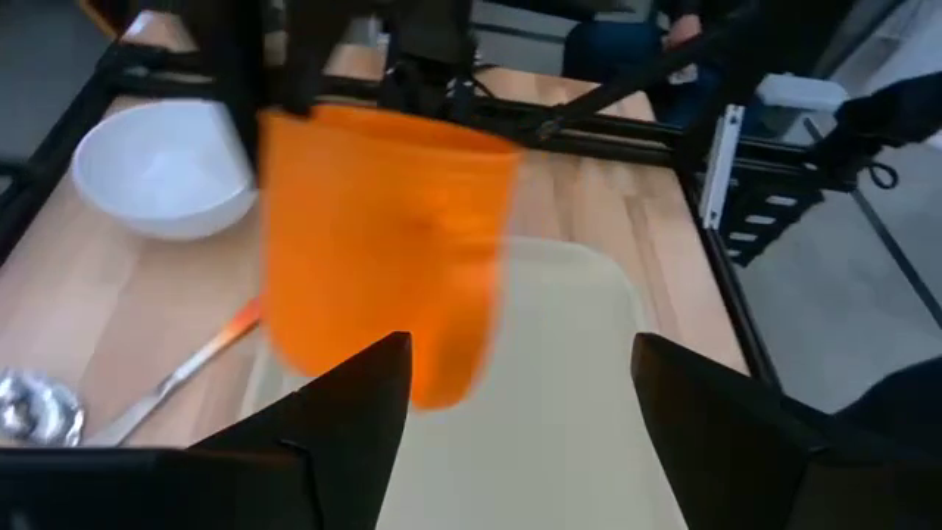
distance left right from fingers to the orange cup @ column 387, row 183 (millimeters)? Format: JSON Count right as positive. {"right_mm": -34}
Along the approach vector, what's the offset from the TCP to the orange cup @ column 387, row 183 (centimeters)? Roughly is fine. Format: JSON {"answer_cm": 3}
